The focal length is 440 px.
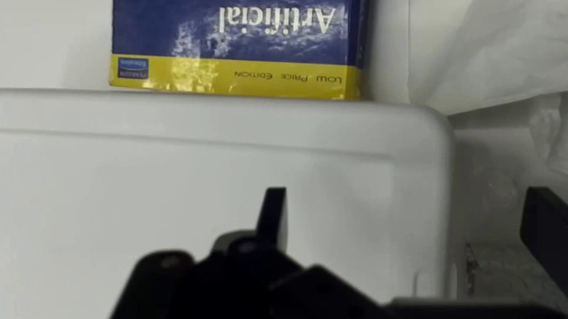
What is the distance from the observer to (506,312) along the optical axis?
91 millimetres

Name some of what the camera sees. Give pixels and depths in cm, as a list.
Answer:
- lid (163, 217): 22.6 cm

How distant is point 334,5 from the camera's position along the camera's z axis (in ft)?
0.866

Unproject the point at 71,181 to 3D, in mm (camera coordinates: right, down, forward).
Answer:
(-113, 12, 245)

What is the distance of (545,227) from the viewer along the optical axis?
0.457 feet

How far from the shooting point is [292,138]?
196 millimetres

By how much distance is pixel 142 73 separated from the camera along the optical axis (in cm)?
31.4

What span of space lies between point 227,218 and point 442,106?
0.451 feet

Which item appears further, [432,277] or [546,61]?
[546,61]

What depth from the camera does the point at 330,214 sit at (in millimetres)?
193

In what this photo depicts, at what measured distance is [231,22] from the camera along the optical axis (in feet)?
0.949

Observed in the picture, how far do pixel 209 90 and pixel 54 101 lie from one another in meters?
0.092

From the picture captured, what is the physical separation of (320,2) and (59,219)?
19.5 cm

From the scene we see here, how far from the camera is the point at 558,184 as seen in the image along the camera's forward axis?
26.7cm

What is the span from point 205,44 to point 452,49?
0.525 ft

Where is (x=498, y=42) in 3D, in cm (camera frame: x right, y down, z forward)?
(11.3, -6.2, 22.0)

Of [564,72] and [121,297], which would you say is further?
[564,72]

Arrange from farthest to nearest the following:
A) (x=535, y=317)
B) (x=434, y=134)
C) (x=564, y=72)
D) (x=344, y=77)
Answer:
(x=344, y=77) > (x=564, y=72) > (x=434, y=134) > (x=535, y=317)
